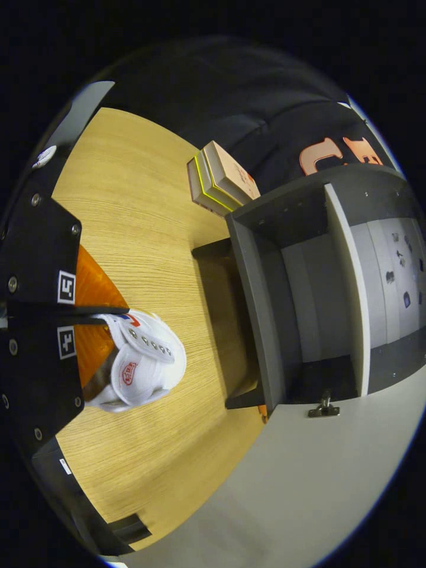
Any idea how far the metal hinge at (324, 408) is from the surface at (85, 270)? Approximately 353 millimeters
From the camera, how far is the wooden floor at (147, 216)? Approximately 317 millimeters
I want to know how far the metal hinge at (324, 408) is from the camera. Approximately 198 millimeters
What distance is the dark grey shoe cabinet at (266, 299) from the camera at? Approximately 328 millimeters
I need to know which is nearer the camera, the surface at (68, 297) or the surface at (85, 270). The surface at (68, 297)
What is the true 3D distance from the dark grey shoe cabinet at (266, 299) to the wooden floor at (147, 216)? Approximately 280 millimeters
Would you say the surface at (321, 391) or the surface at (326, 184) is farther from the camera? The surface at (321, 391)
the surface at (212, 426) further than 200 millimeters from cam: Yes
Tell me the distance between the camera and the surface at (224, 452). Approximately 291 millimeters
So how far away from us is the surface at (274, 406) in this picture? Approximately 269 millimeters
